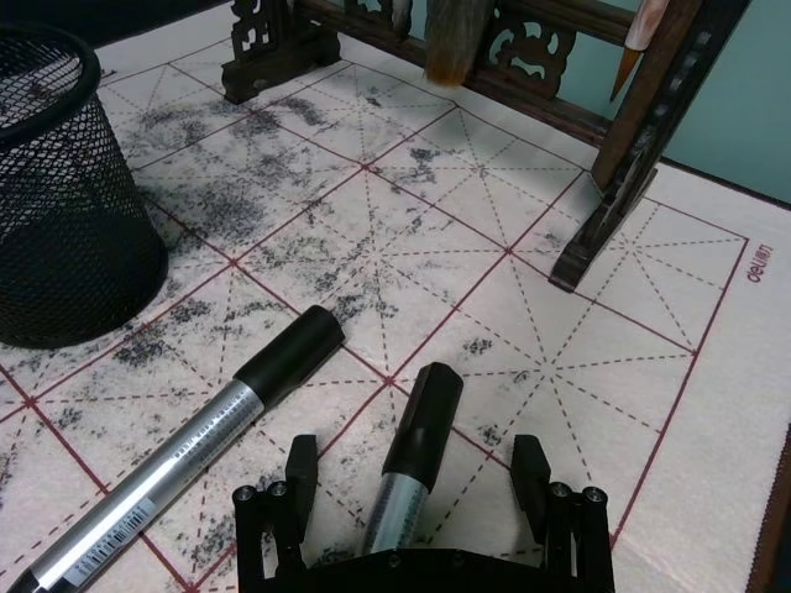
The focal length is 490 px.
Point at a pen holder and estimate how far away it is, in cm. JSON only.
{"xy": [56, 209], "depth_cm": 17.1}
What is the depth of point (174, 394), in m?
0.198
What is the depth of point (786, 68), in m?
0.269
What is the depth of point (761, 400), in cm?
20.9
